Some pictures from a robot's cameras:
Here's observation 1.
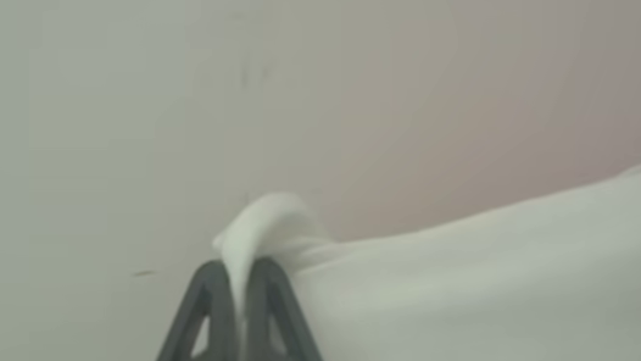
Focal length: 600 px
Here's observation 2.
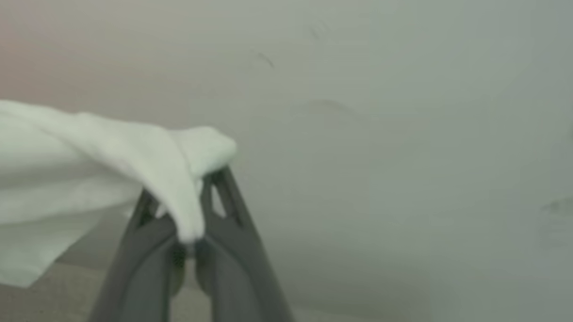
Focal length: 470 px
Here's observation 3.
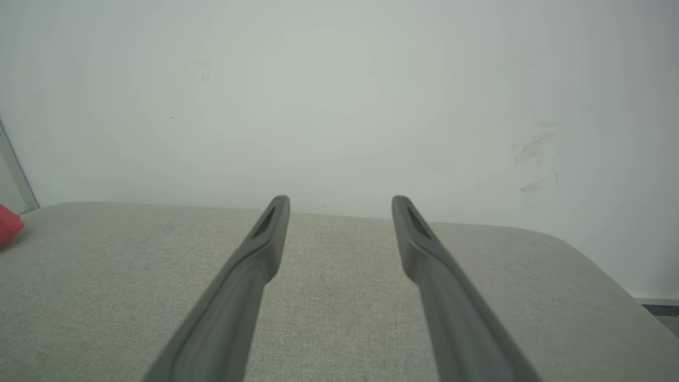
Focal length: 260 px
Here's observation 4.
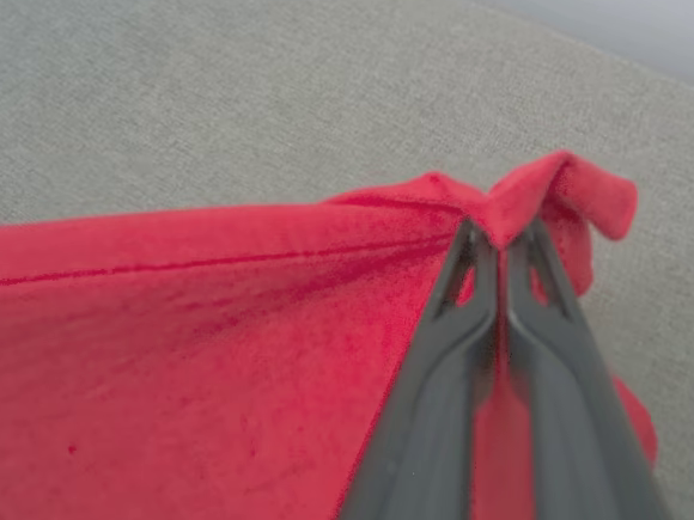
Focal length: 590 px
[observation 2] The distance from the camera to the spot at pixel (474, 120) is 0.35 m.
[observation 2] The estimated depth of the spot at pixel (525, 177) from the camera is 0.40 m.
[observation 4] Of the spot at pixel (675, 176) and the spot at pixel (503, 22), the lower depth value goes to the spot at pixel (675, 176).
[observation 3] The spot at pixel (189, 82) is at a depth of 0.60 m.
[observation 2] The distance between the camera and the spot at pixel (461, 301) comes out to 0.52 m.
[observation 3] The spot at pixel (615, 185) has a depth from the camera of 0.56 m.
